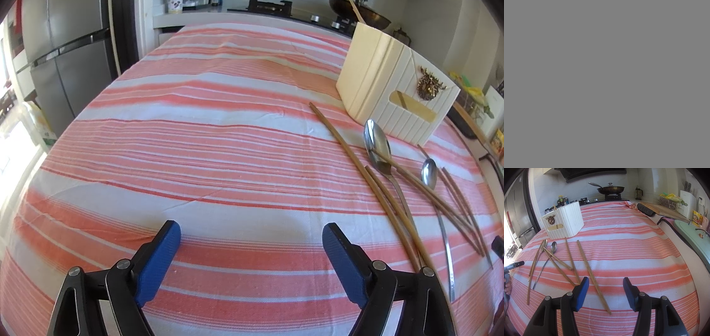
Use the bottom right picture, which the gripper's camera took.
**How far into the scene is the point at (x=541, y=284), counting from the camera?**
It's roughly 5.7 in from the lens.

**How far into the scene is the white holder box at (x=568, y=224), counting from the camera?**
It's roughly 9.7 in from the lens.

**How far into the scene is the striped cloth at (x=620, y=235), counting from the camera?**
It's roughly 9.9 in from the lens.

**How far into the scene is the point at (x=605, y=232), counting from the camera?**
It's roughly 10.8 in from the lens.

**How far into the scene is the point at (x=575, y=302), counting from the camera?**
It's roughly 2.6 in from the lens.

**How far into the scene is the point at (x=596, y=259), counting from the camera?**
It's roughly 7.4 in from the lens.

